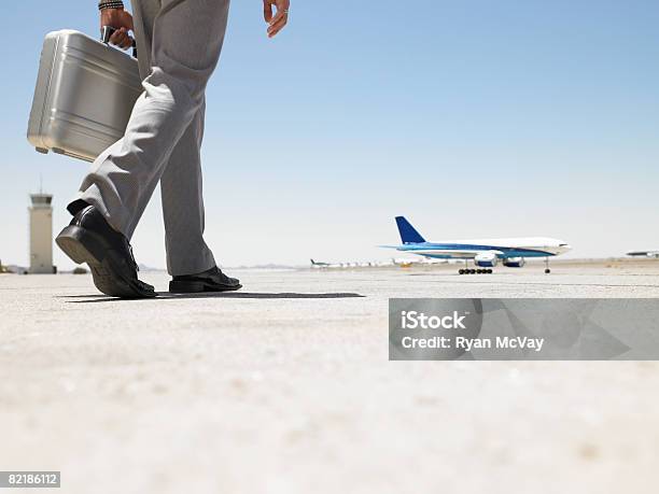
Edge to edge, how wide is the black leather dress shoe at (x=103, y=254)?
Answer: Maybe 0.12 metres.
Measure how far the black leather dress shoe at (x=103, y=254) and the silver metal briefcase at (x=82, y=96) are from each other.
Answer: Roughly 0.54 metres in a straight line.
From end to end, how long is the black leather dress shoe at (x=103, y=254)?
Answer: 0.27 metres or so.
